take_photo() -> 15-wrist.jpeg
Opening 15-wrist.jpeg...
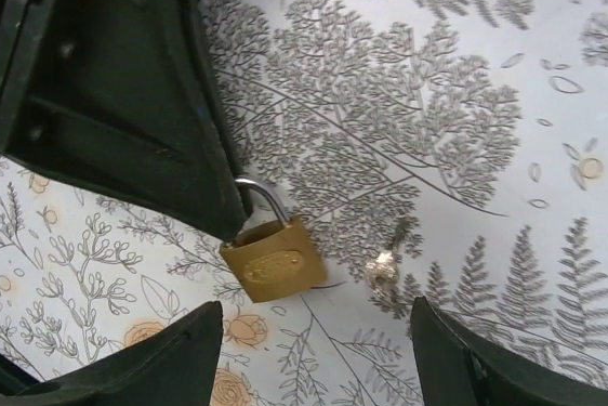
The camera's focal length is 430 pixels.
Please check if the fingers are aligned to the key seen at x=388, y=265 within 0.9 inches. No
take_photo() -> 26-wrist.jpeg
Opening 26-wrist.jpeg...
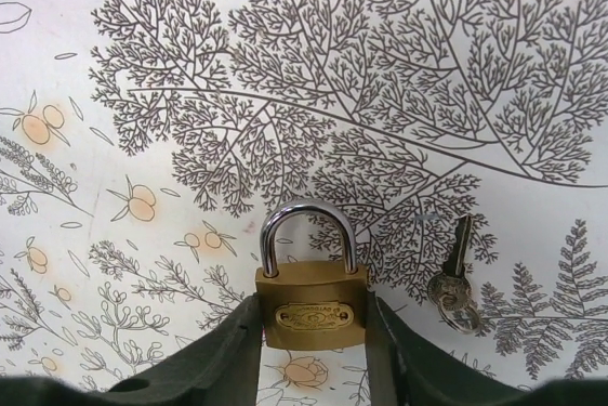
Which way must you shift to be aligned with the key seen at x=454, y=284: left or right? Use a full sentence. To bring the tool in line with the key seen at x=454, y=284, nudge it right.
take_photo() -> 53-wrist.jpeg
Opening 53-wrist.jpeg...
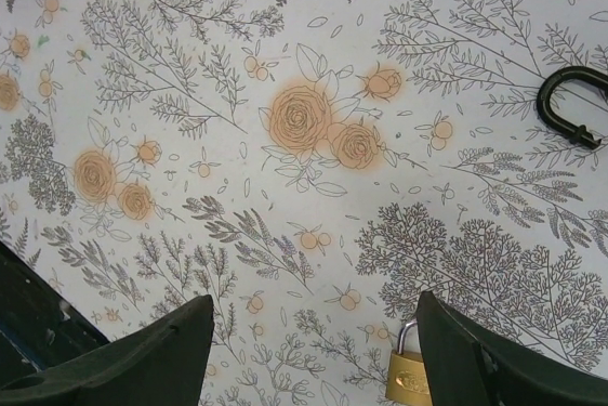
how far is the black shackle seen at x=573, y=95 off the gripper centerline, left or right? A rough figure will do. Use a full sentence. Seen from the wrist camera, the black shackle seen at x=573, y=95 is offset from the fingertips by 5 inches right.
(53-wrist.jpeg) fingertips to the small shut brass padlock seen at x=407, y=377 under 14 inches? Yes
